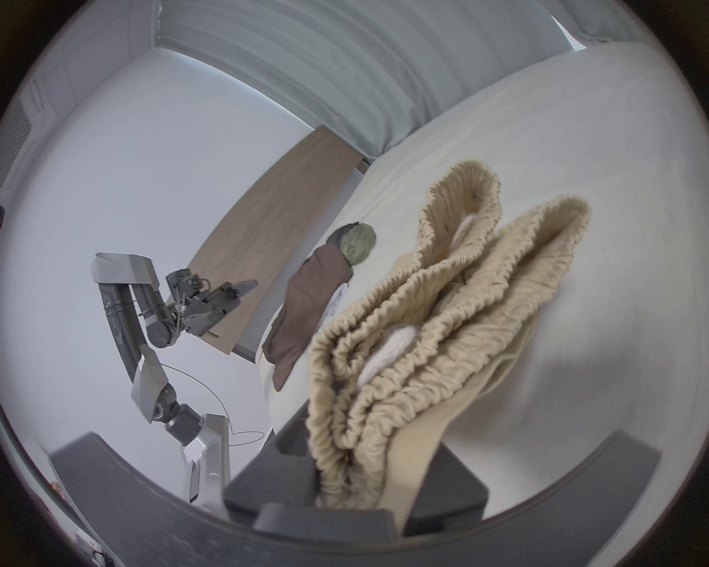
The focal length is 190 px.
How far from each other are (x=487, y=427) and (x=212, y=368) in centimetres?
107.7

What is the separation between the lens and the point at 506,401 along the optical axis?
108mm

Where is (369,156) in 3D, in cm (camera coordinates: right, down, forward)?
(11.9, -91.5, 121.3)

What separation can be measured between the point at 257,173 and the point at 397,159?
0.784 metres

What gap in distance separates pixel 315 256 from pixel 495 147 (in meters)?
0.544

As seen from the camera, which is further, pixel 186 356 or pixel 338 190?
pixel 338 190

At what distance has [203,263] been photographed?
767mm

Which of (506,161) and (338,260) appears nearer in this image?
(506,161)

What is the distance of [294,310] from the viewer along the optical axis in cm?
50.2

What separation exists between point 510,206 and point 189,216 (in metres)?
1.221

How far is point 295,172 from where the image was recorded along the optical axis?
101.2 centimetres

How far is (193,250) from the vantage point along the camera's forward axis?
77.5cm

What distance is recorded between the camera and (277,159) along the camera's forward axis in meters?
1.010

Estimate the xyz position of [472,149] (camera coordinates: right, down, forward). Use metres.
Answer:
(0.271, -0.307, 0.334)

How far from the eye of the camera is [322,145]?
1.104m

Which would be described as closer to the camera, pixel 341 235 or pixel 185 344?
pixel 341 235

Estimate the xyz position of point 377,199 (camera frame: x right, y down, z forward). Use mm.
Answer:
(85, -301, 643)

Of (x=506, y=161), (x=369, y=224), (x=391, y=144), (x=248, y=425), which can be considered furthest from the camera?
(x=391, y=144)

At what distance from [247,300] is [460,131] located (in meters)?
1.077

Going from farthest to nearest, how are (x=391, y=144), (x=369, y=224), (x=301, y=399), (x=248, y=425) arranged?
(x=391, y=144) > (x=248, y=425) > (x=369, y=224) > (x=301, y=399)

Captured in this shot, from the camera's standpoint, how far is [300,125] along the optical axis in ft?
3.565

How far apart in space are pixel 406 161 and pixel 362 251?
48.8 centimetres

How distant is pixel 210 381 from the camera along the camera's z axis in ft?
2.475
